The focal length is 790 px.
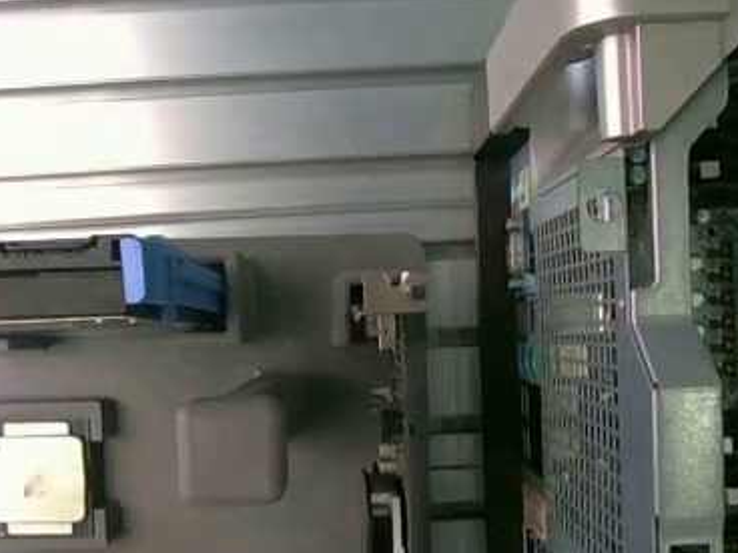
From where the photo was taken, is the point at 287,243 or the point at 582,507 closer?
the point at 582,507

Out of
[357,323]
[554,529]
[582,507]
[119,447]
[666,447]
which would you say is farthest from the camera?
[119,447]

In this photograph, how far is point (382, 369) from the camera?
0.355m

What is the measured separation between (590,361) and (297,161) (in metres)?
0.175

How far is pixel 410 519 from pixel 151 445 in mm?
133

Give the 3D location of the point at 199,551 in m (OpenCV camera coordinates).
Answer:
(-0.078, 0.126, 0.349)

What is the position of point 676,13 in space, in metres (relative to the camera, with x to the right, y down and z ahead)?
(0.074, -0.063, 0.200)

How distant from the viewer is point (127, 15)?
0.366m

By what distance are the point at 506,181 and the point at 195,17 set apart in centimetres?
15.8

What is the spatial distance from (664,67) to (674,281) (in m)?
0.054

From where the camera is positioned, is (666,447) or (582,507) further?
(582,507)

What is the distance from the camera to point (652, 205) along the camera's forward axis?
0.214 meters

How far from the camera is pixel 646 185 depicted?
0.215 m

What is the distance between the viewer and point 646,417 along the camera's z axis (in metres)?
0.199

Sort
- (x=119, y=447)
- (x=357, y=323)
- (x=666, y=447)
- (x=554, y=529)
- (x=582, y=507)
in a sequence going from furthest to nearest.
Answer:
1. (x=119, y=447)
2. (x=357, y=323)
3. (x=554, y=529)
4. (x=582, y=507)
5. (x=666, y=447)

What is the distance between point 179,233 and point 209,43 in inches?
3.42

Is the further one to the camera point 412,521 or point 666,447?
point 412,521

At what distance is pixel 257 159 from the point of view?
0.364 metres

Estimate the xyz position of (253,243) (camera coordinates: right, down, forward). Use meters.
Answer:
(-0.052, -0.014, 0.357)

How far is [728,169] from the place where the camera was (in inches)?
13.67

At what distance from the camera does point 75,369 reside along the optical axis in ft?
1.152

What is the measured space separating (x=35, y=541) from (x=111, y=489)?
1.55 inches

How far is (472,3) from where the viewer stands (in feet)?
1.211
